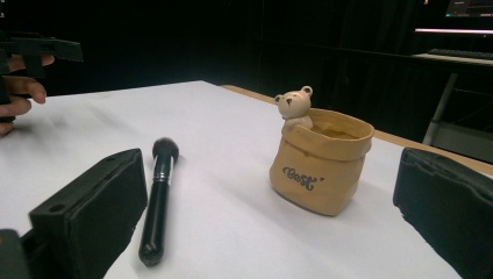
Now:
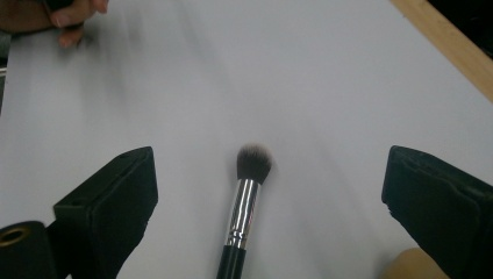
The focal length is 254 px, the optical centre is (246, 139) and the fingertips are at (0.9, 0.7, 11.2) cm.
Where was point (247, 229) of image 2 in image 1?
[168, 173]
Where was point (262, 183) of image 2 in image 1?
[174, 158]
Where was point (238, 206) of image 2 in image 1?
[159, 162]
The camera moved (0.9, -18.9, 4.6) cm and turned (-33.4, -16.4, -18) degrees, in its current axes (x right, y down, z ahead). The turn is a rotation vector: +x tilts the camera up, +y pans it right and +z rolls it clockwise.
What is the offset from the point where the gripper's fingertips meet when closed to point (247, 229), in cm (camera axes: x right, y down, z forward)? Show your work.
Match in image 1: (168, 173)
Lens distortion: small
Corrected for the turn = (168, 173) rotated by (33.4, 16.4, 18) degrees = (257, 3)
Parallax in y = 3 - 229 = -226 px
Pixels from centre = 3 - 139 = -136 px
Depth = (focal length * move down - pixels from centre * move ahead) / parallax = (254 * (-18.9) - (-136) * 4.6) / (-226) = (-4800.6 - (-625.6)) / (-226) = -4175 / (-226) = 18.5 cm
Right of the camera = (x - centre x) * depth / focal length = (247 - 246) * 18.5 / 254 = 0.1 cm
Down from the camera = (y - centre y) * depth / focal length = (229 - 139) * 18.5 / 254 = 6.6 cm
From the fingertips = (right, down, depth) - fingertips = (0.1, 6.6, 18.5) - (0.9, 0.7, 11.2) = (-0.8, 5.9, 7.3) cm
Between the fingers? no
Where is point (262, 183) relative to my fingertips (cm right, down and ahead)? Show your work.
Match in image 1: (174, 158)
Lens distortion: small
Corrected for the turn = (174, 158) rotated by (33.4, 16.4, 18) degrees = (267, -14)
Parallax in y = -14 - 183 = -197 px
Pixels from centre = -14 - 139 = -153 px
Depth = (focal length * move down - pixels from centre * move ahead) / parallax = (254 * (-18.9) - (-153) * 4.6) / (-197) = (-4800.6 - (-703.8)) / (-197) = -4096.8 / (-197) = 20.8 cm
Right of the camera = (x - centre x) * depth / focal length = (262 - 246) * 20.8 / 254 = 1.3 cm
Down from the camera = (y - centre y) * depth / focal length = (183 - 139) * 20.8 / 254 = 3.6 cm
From the fingertips = (right, down, depth) - fingertips = (1.3, 3.6, 20.8) - (0.9, 0.7, 11.2) = (0.4, 2.9, 9.6) cm
Between the fingers? no
